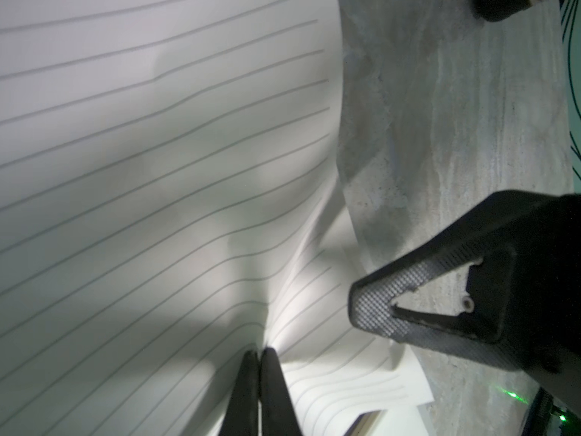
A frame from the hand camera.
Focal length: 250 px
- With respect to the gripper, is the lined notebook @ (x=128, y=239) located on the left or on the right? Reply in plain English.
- I'm going with left.
